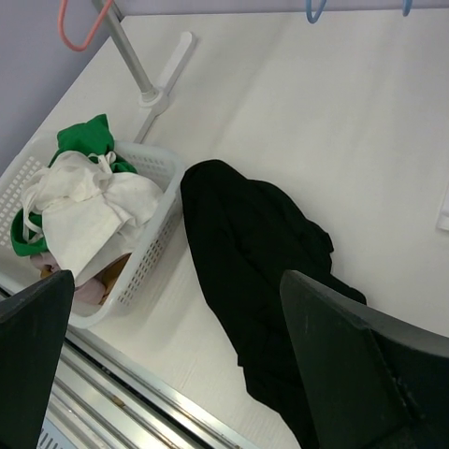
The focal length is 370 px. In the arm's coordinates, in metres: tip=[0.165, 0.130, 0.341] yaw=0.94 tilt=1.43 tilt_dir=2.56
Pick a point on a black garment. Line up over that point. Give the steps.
Black garment: pixel (250, 234)
Going straight down, the gripper lands at: (290, 385)
Error right in the picture: about -0.021 m
Error up in the picture: about 0.186 m
Picture right, in the arm's axes = (cos(yaw), sin(yaw)) = (cos(0.94), sin(0.94)) = (0.590, 0.808)
Picture up, in the arm's axes = (-sin(yaw), cos(yaw)) = (-0.808, 0.590)
Move = error right * picture right + error up * picture up = -0.021 * (0.590, 0.808) + 0.186 * (-0.808, 0.590) = (-0.163, 0.093) m
Goal = tip + move = (0.165, 0.130) + (-0.163, 0.093) = (0.002, 0.223) m
Distance to move = sqrt((-0.163)^2 + 0.093^2) = 0.188 m
Lined up already (within 0.02 m)? 0.188 >= 0.02, so no
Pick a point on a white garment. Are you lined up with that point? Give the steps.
White garment: pixel (96, 210)
Going straight down, the gripper lands at: (290, 385)
Error right in the picture: about -0.200 m
Error up in the picture: about 0.213 m
Picture right, in the arm's axes = (cos(yaw), sin(yaw)) = (cos(0.94), sin(0.94)) = (0.590, 0.808)
Picture up, in the arm's axes = (-sin(yaw), cos(yaw)) = (-0.808, 0.590)
Move = error right * picture right + error up * picture up = -0.200 * (0.590, 0.808) + 0.213 * (-0.808, 0.590) = (-0.290, -0.036) m
Goal = tip + move = (0.165, 0.130) + (-0.290, -0.036) = (-0.125, 0.094) m
Distance to move = sqrt((-0.290)^2 + (-0.036)^2) = 0.292 m
Lined up (within 0.02 m)? 0.292 >= 0.02, so no
